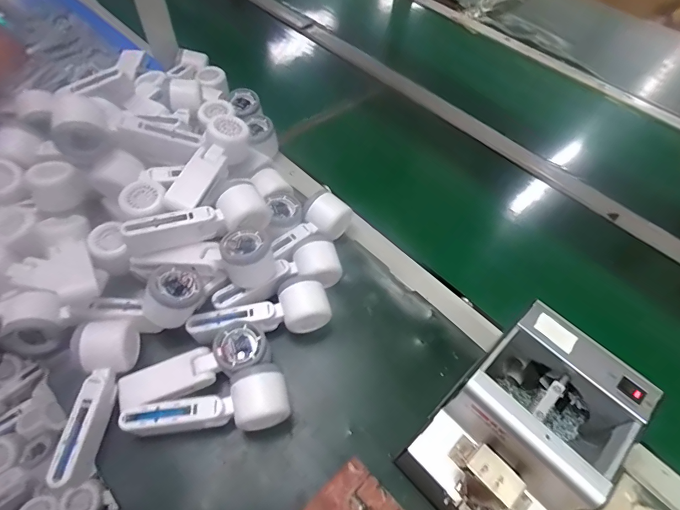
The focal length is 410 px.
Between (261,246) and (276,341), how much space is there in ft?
0.398

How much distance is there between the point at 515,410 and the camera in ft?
1.094

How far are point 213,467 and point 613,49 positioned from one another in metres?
1.808

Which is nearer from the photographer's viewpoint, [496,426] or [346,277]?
[496,426]

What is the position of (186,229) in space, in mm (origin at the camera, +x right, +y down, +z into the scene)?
(-178, -30, 472)

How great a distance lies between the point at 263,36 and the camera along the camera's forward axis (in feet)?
6.589

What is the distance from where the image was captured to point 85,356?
1.404 ft

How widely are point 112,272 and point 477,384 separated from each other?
17.46 inches

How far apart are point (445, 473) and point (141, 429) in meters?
0.299

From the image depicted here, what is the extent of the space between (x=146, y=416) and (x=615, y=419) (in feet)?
1.447

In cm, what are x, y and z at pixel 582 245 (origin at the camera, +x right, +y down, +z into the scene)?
(58.7, -2.2, 98.4)

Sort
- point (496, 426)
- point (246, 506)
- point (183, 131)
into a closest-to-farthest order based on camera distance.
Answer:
point (496, 426)
point (246, 506)
point (183, 131)

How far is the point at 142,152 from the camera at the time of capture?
1.720ft

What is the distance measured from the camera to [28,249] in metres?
0.481

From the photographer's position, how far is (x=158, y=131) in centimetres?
52.1

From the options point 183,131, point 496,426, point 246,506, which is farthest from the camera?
point 183,131

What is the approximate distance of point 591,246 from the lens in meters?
0.969

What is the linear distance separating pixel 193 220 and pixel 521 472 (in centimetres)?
42.0

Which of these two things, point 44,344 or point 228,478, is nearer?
point 228,478

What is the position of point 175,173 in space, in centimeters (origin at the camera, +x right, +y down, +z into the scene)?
(-21.1, -10.5, 52.1)

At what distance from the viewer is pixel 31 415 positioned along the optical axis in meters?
0.663

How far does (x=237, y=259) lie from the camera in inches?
18.32

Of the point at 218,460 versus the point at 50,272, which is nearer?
the point at 218,460
